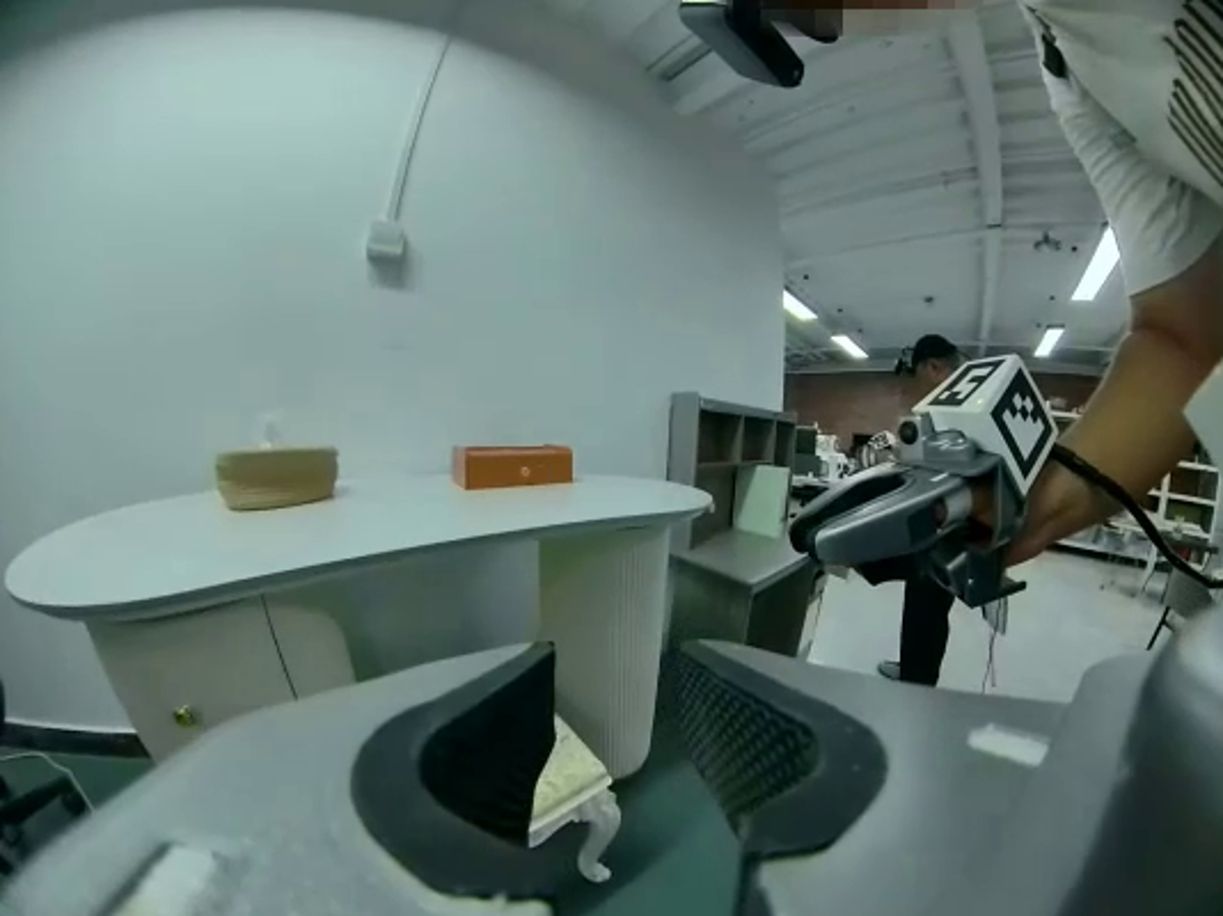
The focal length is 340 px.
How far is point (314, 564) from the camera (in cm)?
27.2
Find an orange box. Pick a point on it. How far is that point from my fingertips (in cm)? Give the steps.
Where the fingertips would meet: at (634, 640), depth ≈ 11.0 cm
Orange box: at (482, 468), depth ≈ 66.9 cm
Forward = object depth - fingertip depth = 66.9 - 11.0 = 55.9 cm
Right of the fingertips ≈ -26.8 cm
Down from the fingertips ≈ -8.3 cm
Total distance = √(forward² + right² + down²) = √(55.9² + (-26.8)² + (-8.3)²) = 62.5 cm
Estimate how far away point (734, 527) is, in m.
1.68
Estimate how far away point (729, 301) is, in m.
1.48
